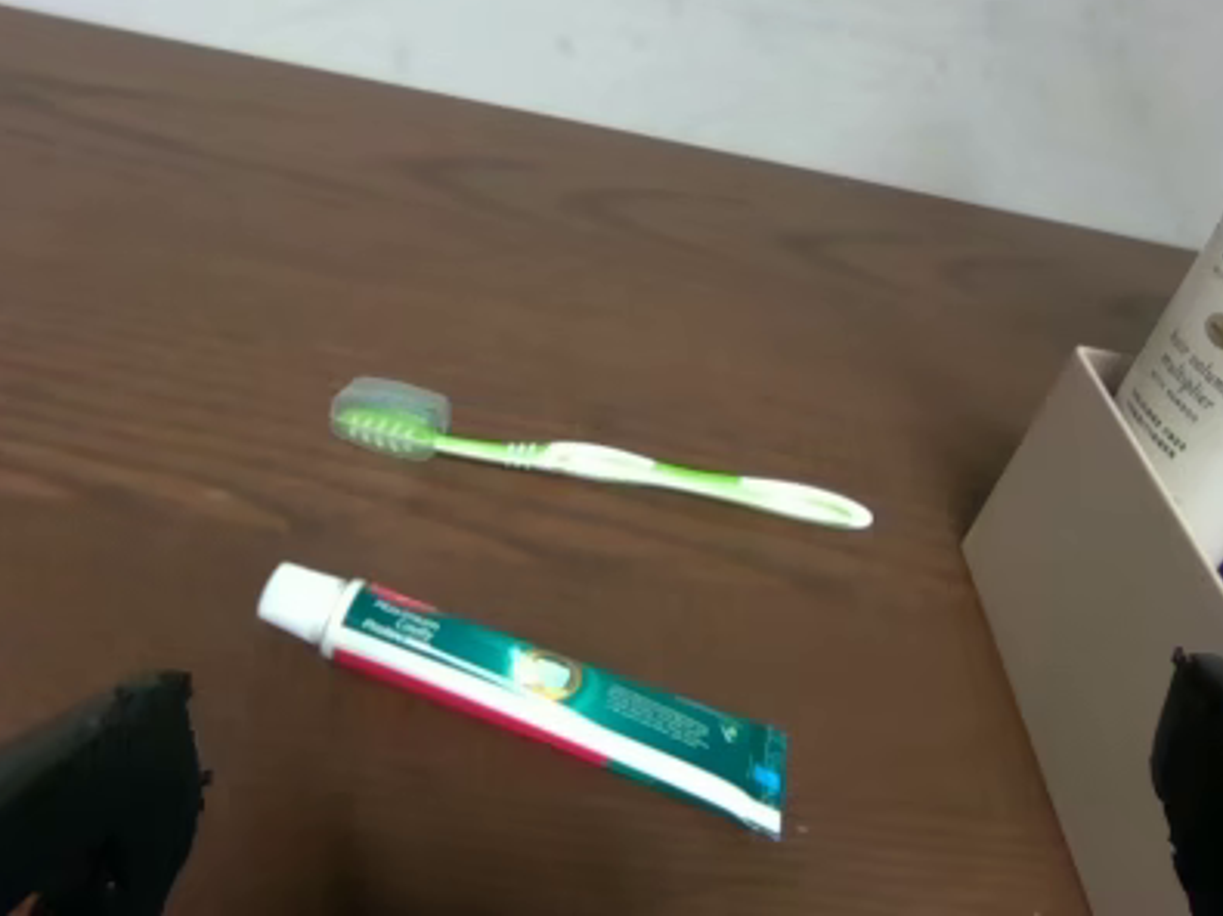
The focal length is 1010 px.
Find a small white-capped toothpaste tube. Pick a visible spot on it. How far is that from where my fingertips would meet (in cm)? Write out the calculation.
Where the fingertips would meet: pixel (650, 717), depth ~ 9.5 cm
Small white-capped toothpaste tube: pixel (707, 756), depth ~ 25.8 cm
Ahead = object depth - fingertip depth = 25.8 - 9.5 = 16.3 cm
Right of the fingertips ~ 1.3 cm
Down from the fingertips ~ 6.8 cm
Straight-line distance = sqrt(ahead**2 + right**2 + down**2) = sqrt(16.3**2 + 1.3**2 + 6.8**2) = 17.7 cm
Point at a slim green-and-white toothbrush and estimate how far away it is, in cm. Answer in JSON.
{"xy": [391, 416], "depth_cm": 33.3}
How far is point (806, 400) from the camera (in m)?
0.421
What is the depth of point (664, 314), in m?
0.449
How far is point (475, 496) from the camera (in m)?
0.330
